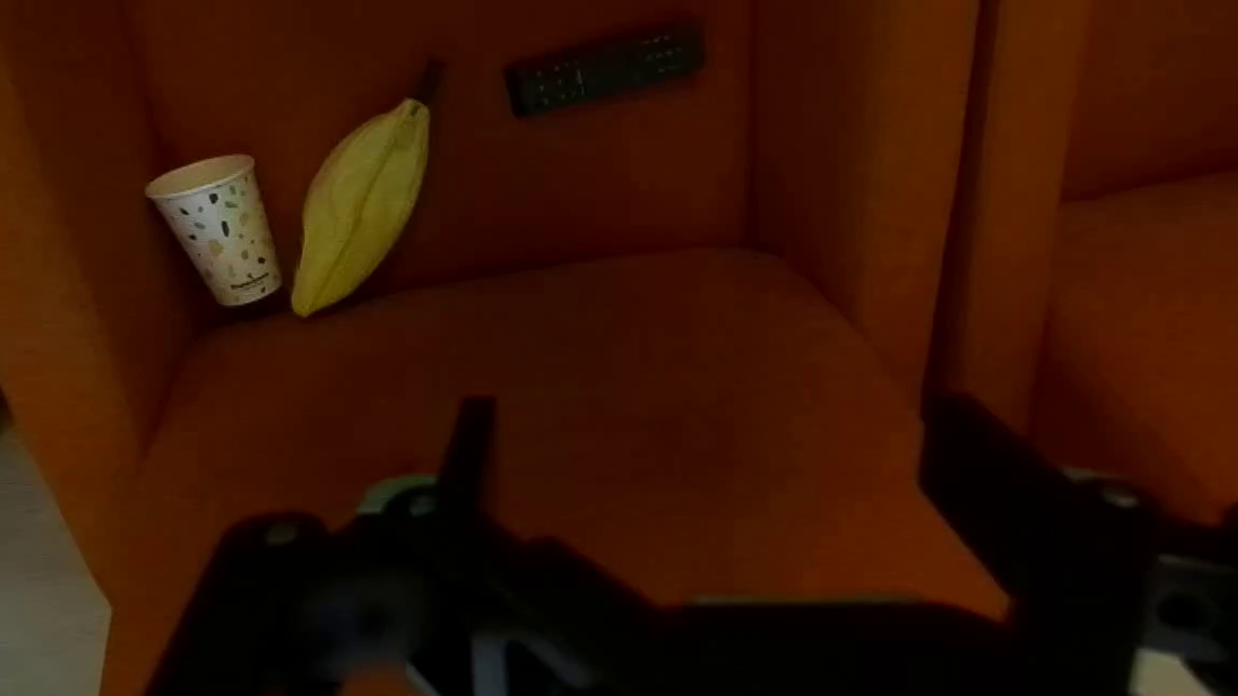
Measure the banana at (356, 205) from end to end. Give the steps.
Real span ≈ 21.2 cm
Edges: (302, 316), (411, 97)
Apparent span = √((411 − 302)² + (316 − 97)²) = 245 px
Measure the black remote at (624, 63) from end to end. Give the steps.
Real span ≈ 18.3 cm
Edges: (509, 92), (703, 44)
Apparent span = √((703 − 509)² + (92 − 44)²) = 200 px
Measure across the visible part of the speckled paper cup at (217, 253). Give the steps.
Real span ≈ 12.5 cm
Edges: (196, 163), (230, 305)
Apparent span = √((230 − 196)² + (305 − 163)²) = 146 px
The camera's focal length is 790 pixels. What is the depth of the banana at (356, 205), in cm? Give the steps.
Distance = focal length × real span / apparent span = 790 × 21.2 / 245 = 68.4 cm
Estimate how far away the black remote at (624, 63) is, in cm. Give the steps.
Distance = focal length × real span / apparent span = 790 × 18.3 / 200 = 72.3 cm
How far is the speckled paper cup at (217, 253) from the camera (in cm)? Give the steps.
Distance = focal length × real span / apparent span = 790 × 12.5 / 146 = 67.6 cm
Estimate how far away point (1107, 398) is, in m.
0.63
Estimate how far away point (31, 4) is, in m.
0.51
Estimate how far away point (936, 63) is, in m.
0.59
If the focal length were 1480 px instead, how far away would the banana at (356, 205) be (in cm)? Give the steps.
Distance = focal length × real span / apparent span = 1480 × 21.2 / 245 = 128.1 cm
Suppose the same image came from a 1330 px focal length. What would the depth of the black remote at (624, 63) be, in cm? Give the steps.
Distance = focal length × real span / apparent span = 1330 × 18.3 / 200 = 121.7 cm
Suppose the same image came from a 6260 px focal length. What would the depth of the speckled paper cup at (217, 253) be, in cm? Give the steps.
Distance = focal length × real span / apparent span = 6260 × 12.5 / 146 = 536.0 cm
